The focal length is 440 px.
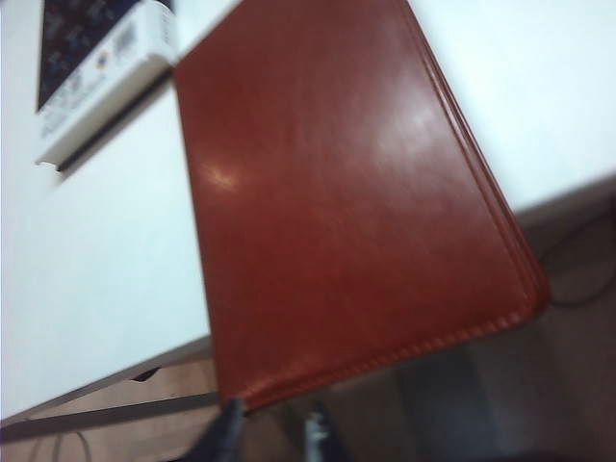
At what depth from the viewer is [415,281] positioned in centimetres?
15.5

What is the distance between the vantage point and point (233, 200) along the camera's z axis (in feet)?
0.730

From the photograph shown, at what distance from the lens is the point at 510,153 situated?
0.537 feet

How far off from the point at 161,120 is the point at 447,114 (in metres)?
0.226

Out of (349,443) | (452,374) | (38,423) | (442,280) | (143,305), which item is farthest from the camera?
(349,443)

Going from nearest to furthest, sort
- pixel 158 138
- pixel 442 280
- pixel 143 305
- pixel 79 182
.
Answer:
pixel 442 280 → pixel 143 305 → pixel 158 138 → pixel 79 182

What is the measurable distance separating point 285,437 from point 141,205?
38.05 inches

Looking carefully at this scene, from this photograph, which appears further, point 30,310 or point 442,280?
point 30,310

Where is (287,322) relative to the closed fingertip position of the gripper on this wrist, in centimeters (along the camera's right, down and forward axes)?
(-0.2, 0.3, 9.0)

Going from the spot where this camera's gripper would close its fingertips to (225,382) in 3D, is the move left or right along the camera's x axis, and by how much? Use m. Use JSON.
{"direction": "left", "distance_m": 0.032}

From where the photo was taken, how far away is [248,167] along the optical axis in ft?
0.723

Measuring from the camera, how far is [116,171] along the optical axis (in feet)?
1.122

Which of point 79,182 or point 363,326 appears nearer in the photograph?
point 363,326

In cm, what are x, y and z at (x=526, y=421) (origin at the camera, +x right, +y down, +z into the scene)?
(38.9, 34.9, 80.1)

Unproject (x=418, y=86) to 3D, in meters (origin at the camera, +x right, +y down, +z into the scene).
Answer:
(0.041, -0.056, 0.170)

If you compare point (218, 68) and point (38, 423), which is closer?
point (218, 68)

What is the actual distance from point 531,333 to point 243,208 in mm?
776

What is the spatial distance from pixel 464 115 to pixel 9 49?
0.636 metres

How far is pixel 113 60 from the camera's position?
0.328m

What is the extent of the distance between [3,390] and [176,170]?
0.947ft

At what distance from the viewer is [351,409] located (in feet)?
3.310

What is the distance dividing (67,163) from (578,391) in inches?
33.30

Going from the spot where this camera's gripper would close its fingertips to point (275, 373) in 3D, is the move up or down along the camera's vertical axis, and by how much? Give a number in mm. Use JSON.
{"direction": "down", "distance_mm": 24}

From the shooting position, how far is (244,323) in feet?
0.661

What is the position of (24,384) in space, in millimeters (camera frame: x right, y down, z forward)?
(-247, 133, 375)

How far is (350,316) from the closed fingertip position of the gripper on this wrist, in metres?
0.076

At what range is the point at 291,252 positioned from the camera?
0.631 feet
